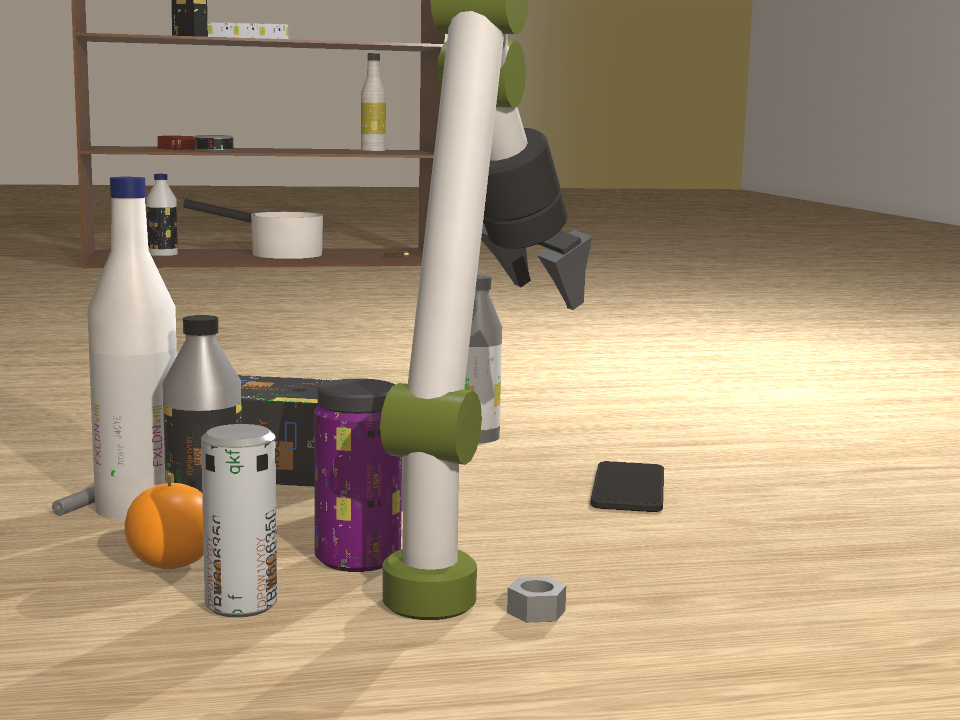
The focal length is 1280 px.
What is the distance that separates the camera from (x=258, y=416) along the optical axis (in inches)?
49.10

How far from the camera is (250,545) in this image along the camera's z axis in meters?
0.92

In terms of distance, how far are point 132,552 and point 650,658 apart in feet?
1.47

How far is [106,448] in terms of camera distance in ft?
3.72

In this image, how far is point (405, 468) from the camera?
3.078 feet

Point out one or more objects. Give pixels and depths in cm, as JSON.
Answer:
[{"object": "bottle", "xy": [128, 358], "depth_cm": 111.5}, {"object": "nut", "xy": [536, 599], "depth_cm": 93.3}]

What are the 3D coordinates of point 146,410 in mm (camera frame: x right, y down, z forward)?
(-294, 44, 1129)

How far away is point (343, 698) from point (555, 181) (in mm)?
494

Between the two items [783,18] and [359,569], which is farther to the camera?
[783,18]

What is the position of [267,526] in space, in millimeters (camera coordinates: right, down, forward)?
(-154, 121, 930)

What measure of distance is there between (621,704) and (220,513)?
31.4 cm

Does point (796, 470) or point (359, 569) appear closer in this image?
point (359, 569)

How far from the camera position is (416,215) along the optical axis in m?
4.27

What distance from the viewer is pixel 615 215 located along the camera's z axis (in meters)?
4.44

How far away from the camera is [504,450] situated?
1.40 meters

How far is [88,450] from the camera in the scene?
1365 mm

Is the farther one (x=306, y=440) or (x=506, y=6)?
(x=306, y=440)

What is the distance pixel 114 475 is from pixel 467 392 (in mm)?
388
